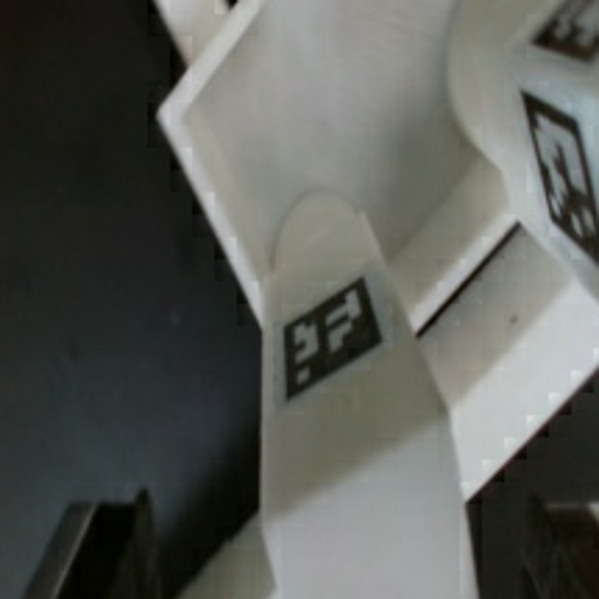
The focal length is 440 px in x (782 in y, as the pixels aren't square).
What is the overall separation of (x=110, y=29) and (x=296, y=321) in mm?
80

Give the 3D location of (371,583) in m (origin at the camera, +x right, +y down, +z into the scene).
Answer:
(0.012, 0.027, 0.074)

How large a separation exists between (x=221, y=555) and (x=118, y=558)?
0.362ft

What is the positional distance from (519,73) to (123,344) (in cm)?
13.1

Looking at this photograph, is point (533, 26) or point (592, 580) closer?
point (592, 580)

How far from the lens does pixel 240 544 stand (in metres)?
0.174

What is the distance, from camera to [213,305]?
0.156 m

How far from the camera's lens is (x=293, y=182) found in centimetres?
14.6

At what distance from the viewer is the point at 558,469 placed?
0.183m

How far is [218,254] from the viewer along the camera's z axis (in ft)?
0.500

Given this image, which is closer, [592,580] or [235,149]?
[592,580]

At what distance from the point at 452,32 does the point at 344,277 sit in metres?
0.064

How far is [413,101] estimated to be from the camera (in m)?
0.143

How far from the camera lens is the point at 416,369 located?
78 millimetres

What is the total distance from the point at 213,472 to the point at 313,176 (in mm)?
75

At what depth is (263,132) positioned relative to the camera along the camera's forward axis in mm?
142

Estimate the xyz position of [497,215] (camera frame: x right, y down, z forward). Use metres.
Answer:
(0.057, -0.014, 0.126)

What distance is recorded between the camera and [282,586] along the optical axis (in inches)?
2.87

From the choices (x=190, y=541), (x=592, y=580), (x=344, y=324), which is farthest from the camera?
(x=190, y=541)

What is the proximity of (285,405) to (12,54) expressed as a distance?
0.110 m

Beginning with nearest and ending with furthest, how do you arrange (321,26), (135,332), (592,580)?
(592,580), (321,26), (135,332)

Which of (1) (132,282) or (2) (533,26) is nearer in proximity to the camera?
(2) (533,26)

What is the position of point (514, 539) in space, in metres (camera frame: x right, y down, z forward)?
(0.093, 0.058, 0.189)
